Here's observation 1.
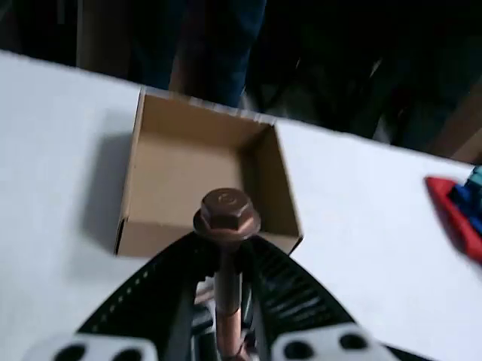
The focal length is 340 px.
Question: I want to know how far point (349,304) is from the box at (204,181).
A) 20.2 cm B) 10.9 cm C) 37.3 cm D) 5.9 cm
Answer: A

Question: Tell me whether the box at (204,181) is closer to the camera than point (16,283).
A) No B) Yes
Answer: A

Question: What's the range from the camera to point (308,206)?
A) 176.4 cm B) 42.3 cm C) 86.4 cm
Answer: B

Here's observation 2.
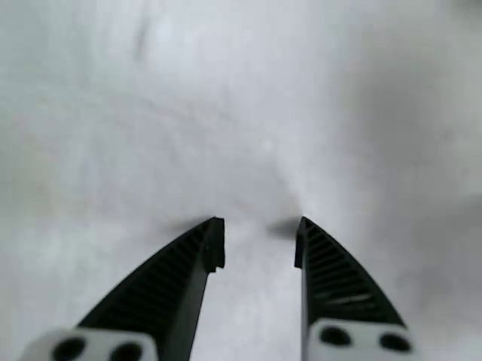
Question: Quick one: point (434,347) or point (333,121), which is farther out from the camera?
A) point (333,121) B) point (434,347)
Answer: B

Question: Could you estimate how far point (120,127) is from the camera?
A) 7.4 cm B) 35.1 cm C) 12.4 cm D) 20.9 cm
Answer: C

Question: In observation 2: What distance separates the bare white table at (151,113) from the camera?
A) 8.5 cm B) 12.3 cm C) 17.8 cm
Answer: B

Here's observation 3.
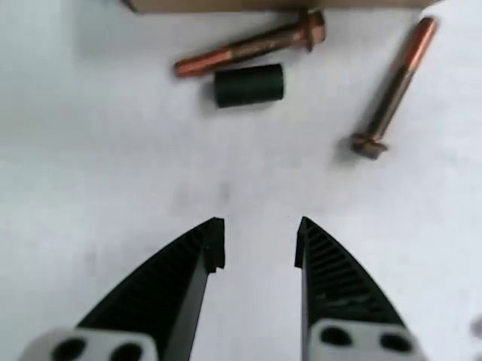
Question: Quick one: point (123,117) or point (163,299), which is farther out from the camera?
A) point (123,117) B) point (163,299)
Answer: A

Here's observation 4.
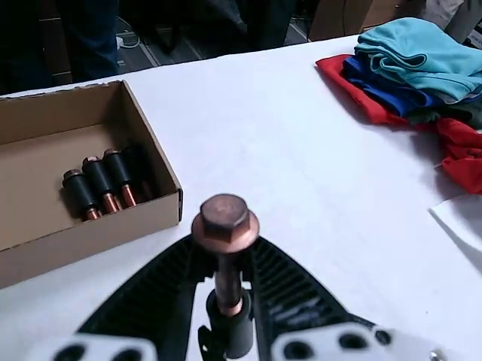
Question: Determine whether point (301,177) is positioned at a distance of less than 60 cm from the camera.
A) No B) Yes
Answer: B

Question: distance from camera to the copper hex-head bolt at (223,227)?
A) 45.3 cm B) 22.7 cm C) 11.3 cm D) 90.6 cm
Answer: C

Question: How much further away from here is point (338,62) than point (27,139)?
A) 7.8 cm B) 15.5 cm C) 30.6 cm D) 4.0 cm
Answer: B

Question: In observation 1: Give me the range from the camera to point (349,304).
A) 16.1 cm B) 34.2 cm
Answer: B

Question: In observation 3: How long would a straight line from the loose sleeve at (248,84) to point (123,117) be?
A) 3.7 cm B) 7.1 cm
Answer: B

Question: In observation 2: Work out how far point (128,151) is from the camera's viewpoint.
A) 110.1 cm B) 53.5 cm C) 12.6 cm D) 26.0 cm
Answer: C

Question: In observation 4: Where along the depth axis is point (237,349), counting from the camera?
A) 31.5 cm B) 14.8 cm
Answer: B

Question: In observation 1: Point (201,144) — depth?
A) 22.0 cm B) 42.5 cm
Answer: B

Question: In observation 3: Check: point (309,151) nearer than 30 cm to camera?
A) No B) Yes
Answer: B

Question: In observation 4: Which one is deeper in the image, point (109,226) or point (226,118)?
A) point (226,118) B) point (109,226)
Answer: A

